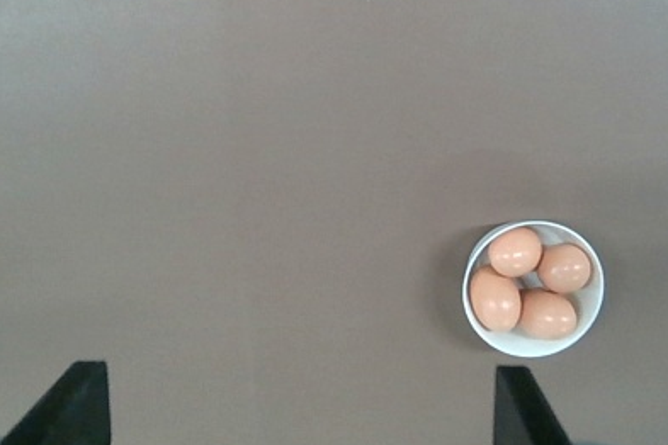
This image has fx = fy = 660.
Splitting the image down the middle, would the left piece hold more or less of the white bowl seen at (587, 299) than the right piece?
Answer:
less
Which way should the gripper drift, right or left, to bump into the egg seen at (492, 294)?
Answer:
right
